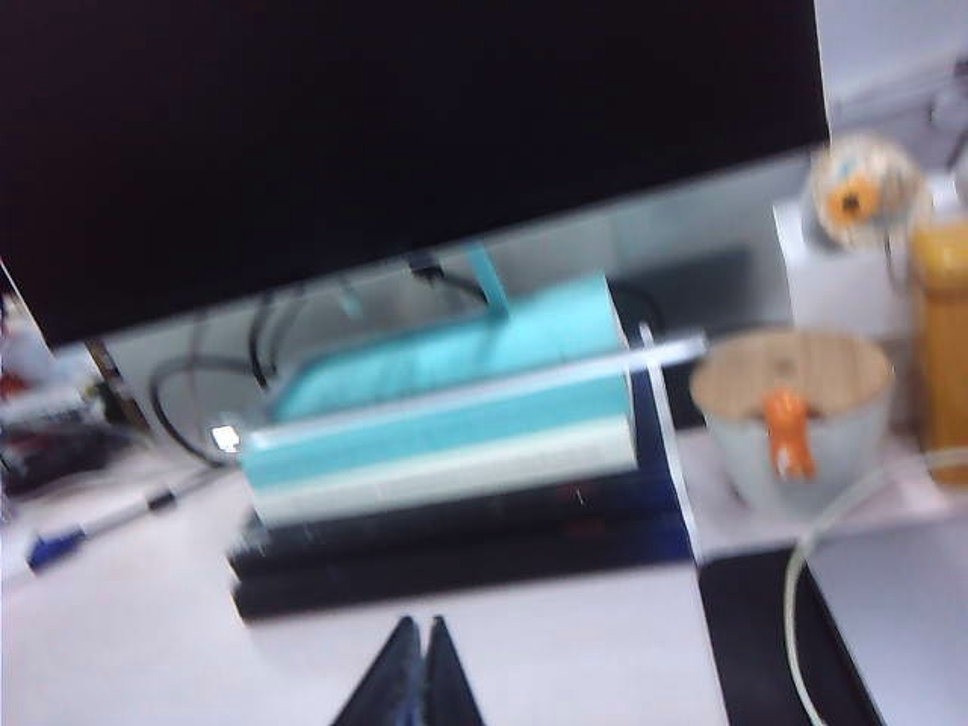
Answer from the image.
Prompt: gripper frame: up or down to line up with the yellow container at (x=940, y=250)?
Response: down

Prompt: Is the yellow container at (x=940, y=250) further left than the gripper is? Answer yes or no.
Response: no

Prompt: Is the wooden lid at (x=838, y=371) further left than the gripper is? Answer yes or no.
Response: no

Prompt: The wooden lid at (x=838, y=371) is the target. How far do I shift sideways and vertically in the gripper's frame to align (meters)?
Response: 0.192 m right / 0.120 m down

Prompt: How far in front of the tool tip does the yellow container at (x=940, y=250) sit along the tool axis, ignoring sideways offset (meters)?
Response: 0.276 m

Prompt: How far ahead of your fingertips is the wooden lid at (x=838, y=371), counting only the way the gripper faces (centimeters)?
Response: 26.0 cm

